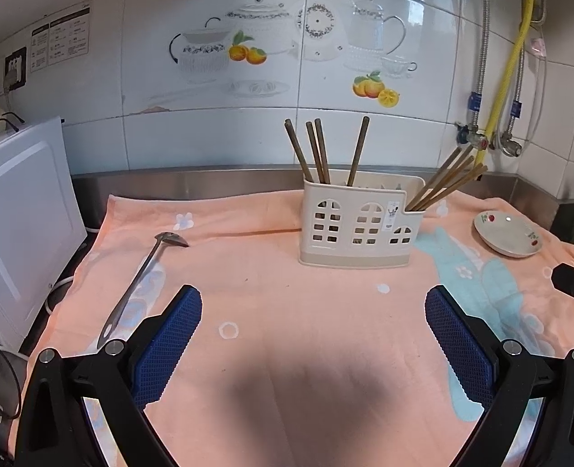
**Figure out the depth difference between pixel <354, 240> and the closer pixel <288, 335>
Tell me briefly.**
Roughly 85 mm.

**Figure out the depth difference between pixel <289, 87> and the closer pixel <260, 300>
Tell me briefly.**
Roughly 58 mm.

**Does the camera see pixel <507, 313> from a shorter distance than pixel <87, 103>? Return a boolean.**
true

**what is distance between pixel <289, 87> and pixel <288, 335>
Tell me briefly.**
I'd say 393 mm.

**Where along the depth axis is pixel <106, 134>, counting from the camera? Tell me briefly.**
Somewhere near 430 mm.

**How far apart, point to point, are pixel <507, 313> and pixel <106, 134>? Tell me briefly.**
approx 777 mm

